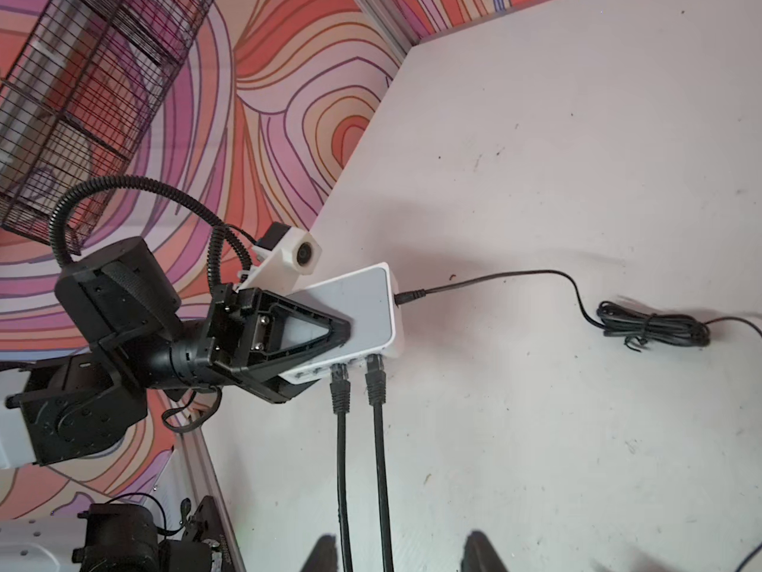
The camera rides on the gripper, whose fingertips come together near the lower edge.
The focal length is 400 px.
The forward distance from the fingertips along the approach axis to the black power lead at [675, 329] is 14.8cm.
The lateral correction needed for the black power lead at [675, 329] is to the right.
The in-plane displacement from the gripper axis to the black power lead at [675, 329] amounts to 17.1cm right and 2.0cm down.
